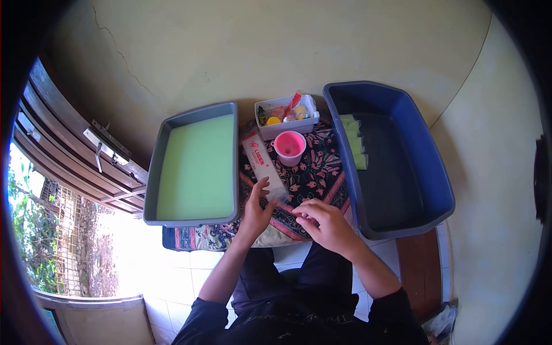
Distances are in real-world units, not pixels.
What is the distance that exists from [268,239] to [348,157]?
0.995ft

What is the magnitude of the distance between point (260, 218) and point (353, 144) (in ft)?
1.301

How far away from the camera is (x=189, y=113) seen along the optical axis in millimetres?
520

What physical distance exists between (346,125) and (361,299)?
0.623 metres

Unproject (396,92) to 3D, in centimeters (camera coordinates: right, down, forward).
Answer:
(44.3, -32.6, 49.5)

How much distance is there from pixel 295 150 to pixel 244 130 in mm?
221

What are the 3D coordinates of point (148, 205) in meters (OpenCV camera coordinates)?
(-0.384, 0.079, 0.413)

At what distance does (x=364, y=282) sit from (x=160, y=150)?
70.8 centimetres

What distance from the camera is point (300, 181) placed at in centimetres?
53.5

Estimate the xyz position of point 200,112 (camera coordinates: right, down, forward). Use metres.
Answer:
(-0.260, -0.224, 0.515)

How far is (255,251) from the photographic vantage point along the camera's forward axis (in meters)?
0.553

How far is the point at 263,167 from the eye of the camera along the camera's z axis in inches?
21.33

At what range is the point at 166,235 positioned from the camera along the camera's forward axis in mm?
483

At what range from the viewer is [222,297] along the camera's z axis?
1.164 ft

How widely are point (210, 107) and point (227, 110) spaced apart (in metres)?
0.058

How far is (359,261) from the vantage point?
11.68 inches

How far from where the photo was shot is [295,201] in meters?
0.514

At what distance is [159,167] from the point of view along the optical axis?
48.9cm
